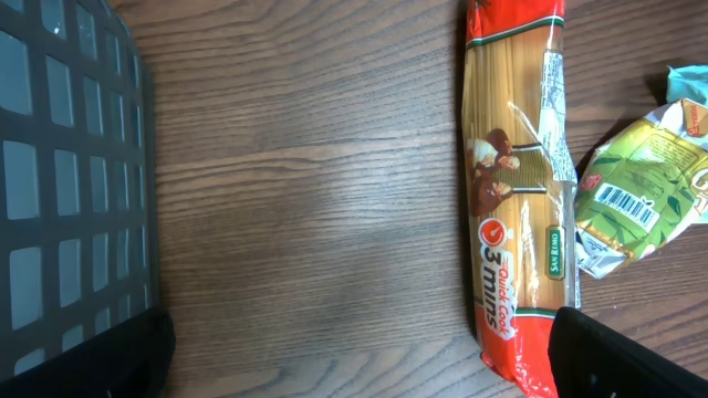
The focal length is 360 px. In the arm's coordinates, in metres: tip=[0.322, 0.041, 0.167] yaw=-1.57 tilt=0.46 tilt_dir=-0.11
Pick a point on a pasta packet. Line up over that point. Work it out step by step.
Pasta packet: pixel (522, 180)
Spot straight below the gripper: (341, 246)
Offset right in the image ≈ 0.111 m
Offset up in the image ≈ 0.047 m
Image right, in the arm's axes = (cos(yaw), sin(yaw)) = (cos(-1.57), sin(-1.57)) = (0.001, -1.000)
Image up, in the arm's axes = (-sin(yaw), cos(yaw)) = (1.000, 0.001)
Move = offset right · image right + offset up · image up = 0.111 · (0.001, -1.000) + 0.047 · (1.000, 0.001) = (0.047, -0.111) m
Target = tip + move = (0.322, 0.041) + (0.047, -0.111) = (0.369, -0.070) m
Length of the move = √(0.047² + (-0.111)²) = 0.121 m
Already lined up (within 0.02 m)? 0.121 ≥ 0.02, so no
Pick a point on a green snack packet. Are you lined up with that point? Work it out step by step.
Green snack packet: pixel (643, 191)
Spot straight below the gripper: (341, 246)
Offset right in the image ≈ 0.200 m
Offset up in the image ≈ 0.041 m
Image right, in the arm's axes = (cos(yaw), sin(yaw)) = (cos(-1.57), sin(-1.57)) = (0.001, -1.000)
Image up, in the arm's axes = (-sin(yaw), cos(yaw)) = (1.000, 0.001)
Move = offset right · image right + offset up · image up = 0.200 · (0.001, -1.000) + 0.041 · (1.000, 0.001) = (0.041, -0.200) m
Target = tip + move = (0.322, 0.041) + (0.041, -0.200) = (0.363, -0.159) m
Length of the move = √(0.041² + (-0.200)²) = 0.204 m
Lined up (within 0.02 m)? 0.204 ≥ 0.02, so no
